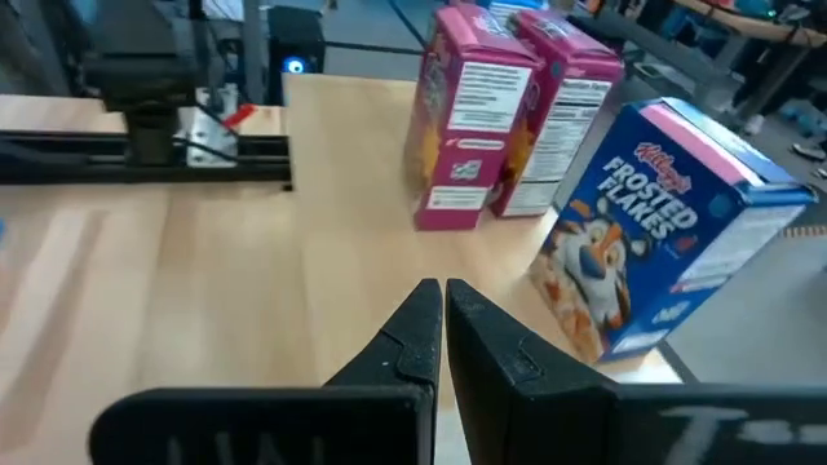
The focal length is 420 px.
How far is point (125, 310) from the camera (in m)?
0.356
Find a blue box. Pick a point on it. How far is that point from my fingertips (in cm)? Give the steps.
Where the fingertips would meet: pixel (450, 299), depth ≈ 10.9 cm
Blue box: pixel (666, 239), depth ≈ 17.9 cm
Forward = object depth − fingertip depth = 17.9 − 10.9 = 7.0 cm
Right of the fingertips ≈ 10.0 cm
Down from the fingertips ≈ -1.4 cm
Total distance = √(forward² + right² + down²) = √(7.0² + 10.0² + (-1.4)²) = 12.3 cm
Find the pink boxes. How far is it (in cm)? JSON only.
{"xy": [472, 110], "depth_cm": 23.6}
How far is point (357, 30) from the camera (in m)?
3.390
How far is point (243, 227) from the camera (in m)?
0.454
